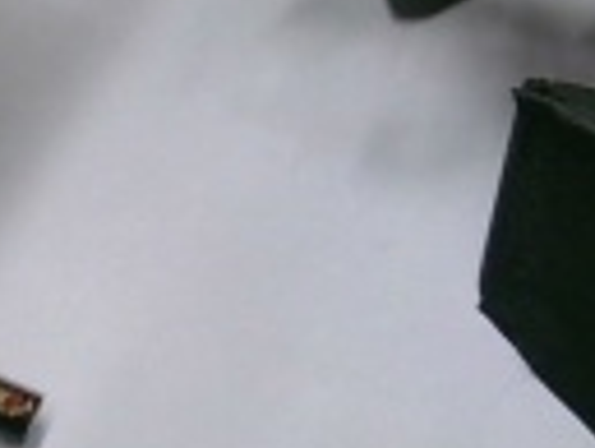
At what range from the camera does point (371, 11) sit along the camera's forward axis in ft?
1.45

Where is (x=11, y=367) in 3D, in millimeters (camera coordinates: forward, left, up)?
(261, 76, -39)

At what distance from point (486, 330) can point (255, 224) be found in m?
0.08

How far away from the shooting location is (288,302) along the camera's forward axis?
1.020ft

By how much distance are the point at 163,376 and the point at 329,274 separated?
0.07m

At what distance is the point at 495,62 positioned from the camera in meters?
0.44

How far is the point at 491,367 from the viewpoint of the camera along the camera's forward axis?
0.32 m

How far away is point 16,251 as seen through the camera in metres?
0.29

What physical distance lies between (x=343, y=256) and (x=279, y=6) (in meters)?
0.14

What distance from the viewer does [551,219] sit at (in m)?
0.10

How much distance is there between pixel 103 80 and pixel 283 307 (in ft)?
0.36

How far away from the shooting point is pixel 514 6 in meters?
0.48

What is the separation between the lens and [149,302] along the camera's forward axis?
0.960 ft

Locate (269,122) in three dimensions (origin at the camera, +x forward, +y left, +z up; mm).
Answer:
(370, 11, 37)

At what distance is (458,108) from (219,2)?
102 millimetres

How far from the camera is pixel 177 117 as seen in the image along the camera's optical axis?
355 millimetres

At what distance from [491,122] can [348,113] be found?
0.190 feet

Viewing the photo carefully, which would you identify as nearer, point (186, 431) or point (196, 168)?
point (186, 431)

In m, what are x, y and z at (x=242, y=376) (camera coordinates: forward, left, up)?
(0.286, 0.016, -0.043)
